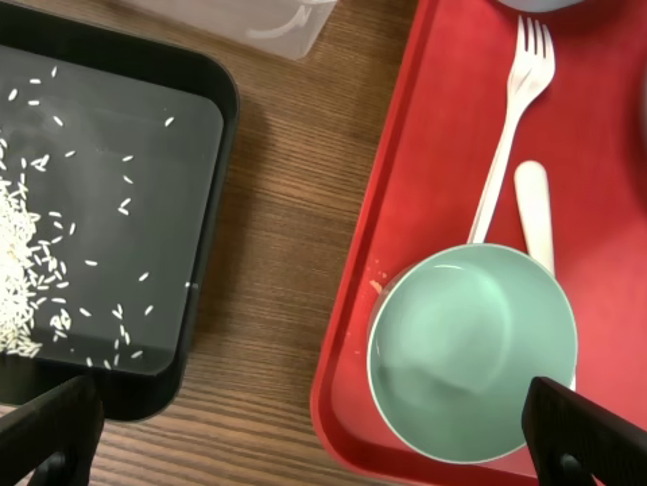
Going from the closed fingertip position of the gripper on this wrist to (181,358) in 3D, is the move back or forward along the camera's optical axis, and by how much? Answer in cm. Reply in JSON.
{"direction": "forward", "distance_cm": 13.5}

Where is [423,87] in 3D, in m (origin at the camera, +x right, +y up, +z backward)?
(0.062, 0.097, -0.273)

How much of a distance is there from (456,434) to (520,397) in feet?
0.151

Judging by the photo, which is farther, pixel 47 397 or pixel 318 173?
pixel 318 173

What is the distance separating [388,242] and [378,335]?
5.7cm

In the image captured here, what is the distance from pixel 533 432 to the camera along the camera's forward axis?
9.3 centimetres

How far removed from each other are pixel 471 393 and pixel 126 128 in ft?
0.859

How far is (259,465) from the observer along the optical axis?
26.7 centimetres

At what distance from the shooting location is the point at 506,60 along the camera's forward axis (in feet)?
0.923

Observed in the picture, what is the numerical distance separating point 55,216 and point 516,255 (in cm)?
25.3

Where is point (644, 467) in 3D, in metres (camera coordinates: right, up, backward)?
(0.046, -0.032, -0.062)

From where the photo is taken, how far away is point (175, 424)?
258 mm

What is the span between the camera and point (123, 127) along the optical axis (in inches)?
9.61

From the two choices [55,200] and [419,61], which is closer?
[55,200]

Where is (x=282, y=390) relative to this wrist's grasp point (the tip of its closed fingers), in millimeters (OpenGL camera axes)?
(-23, -57, -173)

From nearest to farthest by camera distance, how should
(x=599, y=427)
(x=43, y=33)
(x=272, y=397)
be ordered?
1. (x=599, y=427)
2. (x=43, y=33)
3. (x=272, y=397)

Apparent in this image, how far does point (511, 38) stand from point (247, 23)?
0.168 meters

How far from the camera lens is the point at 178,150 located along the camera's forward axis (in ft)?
0.820

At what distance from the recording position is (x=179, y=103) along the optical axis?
249 mm

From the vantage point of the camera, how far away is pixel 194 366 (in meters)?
0.258

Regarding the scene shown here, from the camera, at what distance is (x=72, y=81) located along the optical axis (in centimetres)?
23.9

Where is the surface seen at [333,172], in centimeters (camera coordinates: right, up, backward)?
(0.6, 4.3, -26.8)

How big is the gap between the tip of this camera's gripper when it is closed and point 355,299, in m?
0.176

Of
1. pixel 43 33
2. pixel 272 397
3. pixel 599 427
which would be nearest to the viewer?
pixel 599 427

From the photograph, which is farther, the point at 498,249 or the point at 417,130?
the point at 417,130

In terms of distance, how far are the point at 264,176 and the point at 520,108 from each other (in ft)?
0.551

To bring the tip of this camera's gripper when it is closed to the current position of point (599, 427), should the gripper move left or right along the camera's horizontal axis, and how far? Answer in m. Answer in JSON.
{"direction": "right", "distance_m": 0.048}
